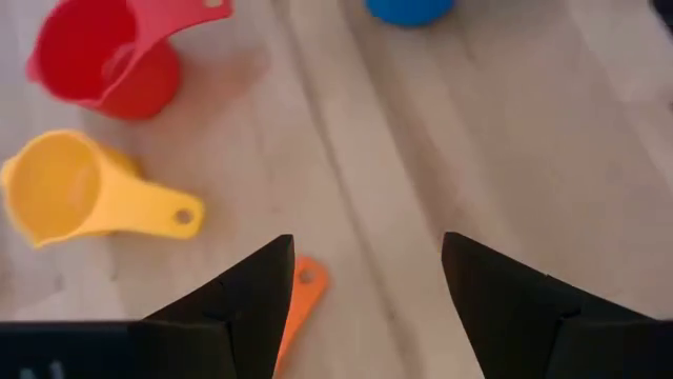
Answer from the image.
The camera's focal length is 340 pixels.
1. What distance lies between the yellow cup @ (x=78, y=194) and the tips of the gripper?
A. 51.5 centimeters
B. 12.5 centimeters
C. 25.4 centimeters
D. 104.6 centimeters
C
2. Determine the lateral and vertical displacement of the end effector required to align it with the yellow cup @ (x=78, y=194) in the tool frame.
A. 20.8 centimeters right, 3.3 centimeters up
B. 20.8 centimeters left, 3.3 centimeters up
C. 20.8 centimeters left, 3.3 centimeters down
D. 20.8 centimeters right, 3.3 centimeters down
C
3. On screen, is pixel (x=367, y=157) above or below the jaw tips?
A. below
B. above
B
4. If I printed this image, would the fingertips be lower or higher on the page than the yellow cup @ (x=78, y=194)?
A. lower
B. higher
A
